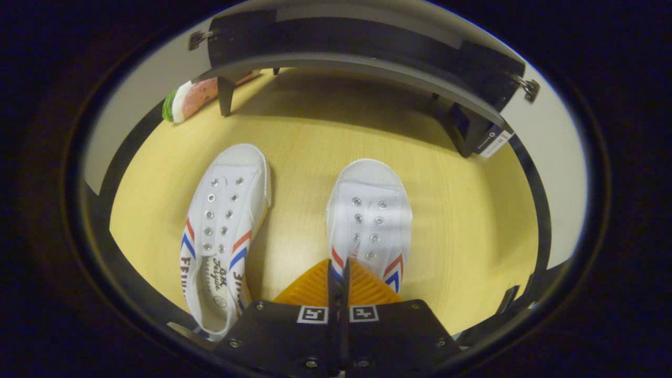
estimated depth of pixel [422, 268] ... 6.1 inches
distance camera to pixel [210, 172] ... 5.6 inches
nearer item, pixel [196, 202] vs pixel [411, 165] ... Pixel [196, 202]
nearer to lens (pixel [413, 87] / pixel [247, 212]) ... Pixel [247, 212]
